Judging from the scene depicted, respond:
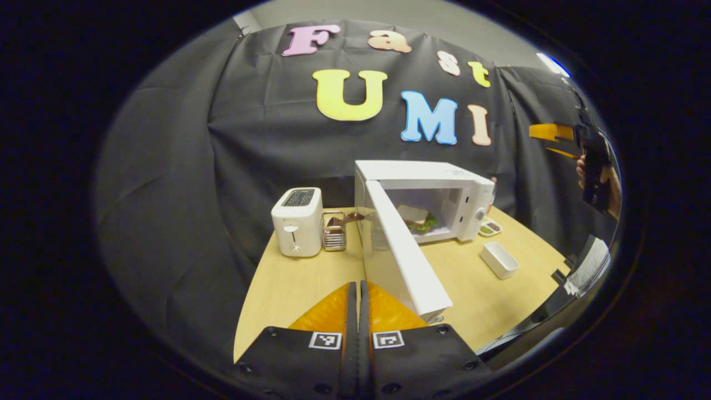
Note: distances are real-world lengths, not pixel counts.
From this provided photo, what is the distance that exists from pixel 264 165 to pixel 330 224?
1.529ft

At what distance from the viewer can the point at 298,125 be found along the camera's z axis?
68.2cm

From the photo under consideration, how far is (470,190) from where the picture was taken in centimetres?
50.2

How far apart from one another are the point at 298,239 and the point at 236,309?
704 mm

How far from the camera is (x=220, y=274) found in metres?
0.585

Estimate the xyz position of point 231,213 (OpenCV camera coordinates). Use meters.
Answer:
(-0.659, 0.056, 0.779)

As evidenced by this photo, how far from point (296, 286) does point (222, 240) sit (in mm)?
551

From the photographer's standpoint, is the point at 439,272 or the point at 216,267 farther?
the point at 216,267

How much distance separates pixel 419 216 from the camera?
611 millimetres

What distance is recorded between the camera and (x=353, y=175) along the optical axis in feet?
2.709

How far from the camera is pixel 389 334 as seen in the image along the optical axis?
0.064 metres

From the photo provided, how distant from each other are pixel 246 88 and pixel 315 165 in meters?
0.582

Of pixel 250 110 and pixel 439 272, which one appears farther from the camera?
pixel 250 110

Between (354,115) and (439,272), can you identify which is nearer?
(439,272)

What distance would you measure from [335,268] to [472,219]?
19.51 inches

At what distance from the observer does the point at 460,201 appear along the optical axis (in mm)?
527

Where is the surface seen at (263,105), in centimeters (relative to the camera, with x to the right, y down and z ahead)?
(-41.4, -49.9, 60.3)

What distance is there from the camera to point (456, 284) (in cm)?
39.4

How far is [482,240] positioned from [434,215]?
25.6 centimetres

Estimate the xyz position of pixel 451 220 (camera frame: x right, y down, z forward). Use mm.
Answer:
(350, 68, 579)

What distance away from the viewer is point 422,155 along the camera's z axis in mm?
867
